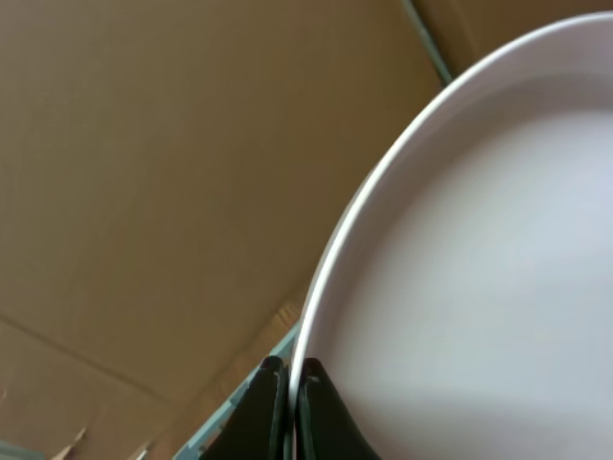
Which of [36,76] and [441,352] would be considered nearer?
[441,352]

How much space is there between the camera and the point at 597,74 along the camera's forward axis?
0.132 meters

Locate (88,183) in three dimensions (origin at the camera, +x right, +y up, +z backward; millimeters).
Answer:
(-251, 54, -466)

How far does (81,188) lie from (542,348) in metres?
0.475

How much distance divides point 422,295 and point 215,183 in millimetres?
444

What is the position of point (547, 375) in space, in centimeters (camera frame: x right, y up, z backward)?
(8.3, -5.0, -14.4)

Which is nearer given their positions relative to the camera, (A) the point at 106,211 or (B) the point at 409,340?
(B) the point at 409,340

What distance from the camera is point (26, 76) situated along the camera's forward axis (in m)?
0.404

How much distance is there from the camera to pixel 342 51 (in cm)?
55.7

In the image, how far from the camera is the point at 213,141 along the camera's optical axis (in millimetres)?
519

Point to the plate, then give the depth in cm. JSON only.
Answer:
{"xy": [521, 256], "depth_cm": 13.9}

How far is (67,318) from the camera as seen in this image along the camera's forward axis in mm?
504

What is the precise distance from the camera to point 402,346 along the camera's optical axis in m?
0.126

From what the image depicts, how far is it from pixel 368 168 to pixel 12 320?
516mm

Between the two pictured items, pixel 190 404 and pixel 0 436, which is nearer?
pixel 0 436

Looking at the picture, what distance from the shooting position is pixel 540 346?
14.3 centimetres

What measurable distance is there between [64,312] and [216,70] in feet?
1.146

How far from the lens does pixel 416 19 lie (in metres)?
0.586
